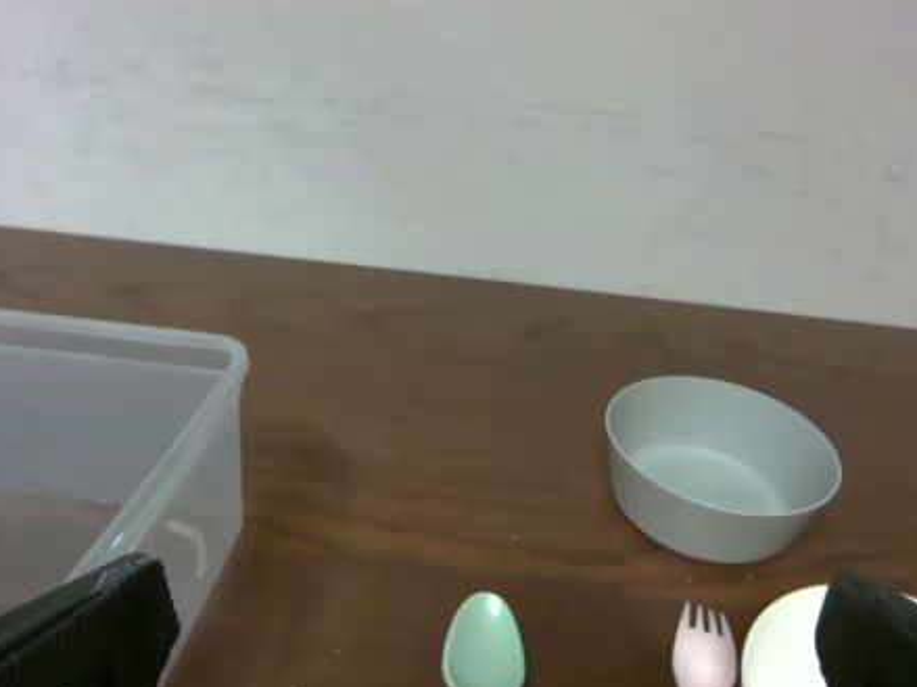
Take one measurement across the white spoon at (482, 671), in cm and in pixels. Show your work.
Real size ≈ 3.2 cm
Edge pixels: (443, 671), (525, 671)
Size in the image = 525 - 443 = 82 px
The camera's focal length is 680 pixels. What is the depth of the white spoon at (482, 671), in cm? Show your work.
Depth = focal length · real size / size in the image = 680 · 3.2 / 82 = 26.5 cm
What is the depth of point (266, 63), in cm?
53.2
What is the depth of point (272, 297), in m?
0.549
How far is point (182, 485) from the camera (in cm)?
22.9
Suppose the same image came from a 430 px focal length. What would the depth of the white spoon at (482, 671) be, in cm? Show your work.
Depth = focal length · real size / size in the image = 430 · 3.2 / 82 = 16.8 cm
